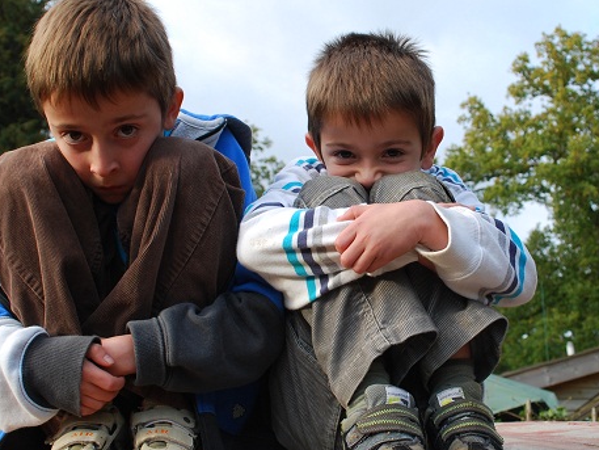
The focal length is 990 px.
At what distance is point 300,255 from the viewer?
5.10ft

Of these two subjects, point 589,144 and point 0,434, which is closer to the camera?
point 0,434

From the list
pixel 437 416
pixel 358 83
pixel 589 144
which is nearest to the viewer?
pixel 437 416

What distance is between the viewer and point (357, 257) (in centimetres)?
149

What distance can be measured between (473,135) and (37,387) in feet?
84.1

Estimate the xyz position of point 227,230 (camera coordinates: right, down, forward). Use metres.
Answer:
(-0.12, 0.01, 1.71)

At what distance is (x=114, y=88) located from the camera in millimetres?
1650

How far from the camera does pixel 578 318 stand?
26.1 metres

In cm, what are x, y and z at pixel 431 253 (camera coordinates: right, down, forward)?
(20, 4, 148)

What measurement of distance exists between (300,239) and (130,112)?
374 millimetres

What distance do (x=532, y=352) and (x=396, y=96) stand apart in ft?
84.8

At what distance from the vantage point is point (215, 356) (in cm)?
157

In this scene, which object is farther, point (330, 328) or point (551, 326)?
point (551, 326)

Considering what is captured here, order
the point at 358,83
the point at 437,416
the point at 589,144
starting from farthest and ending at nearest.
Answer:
1. the point at 589,144
2. the point at 358,83
3. the point at 437,416

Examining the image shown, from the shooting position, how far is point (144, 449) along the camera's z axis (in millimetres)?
1540

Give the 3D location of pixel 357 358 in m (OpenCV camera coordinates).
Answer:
(0.09, 0.20, 1.49)

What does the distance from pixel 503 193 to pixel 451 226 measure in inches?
977

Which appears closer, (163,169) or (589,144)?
(163,169)

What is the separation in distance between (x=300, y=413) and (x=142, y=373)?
12.0 inches

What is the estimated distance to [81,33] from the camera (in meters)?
1.66

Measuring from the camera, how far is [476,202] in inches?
70.1

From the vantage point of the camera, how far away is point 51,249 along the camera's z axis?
1617 millimetres

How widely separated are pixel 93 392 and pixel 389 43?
3.13 feet
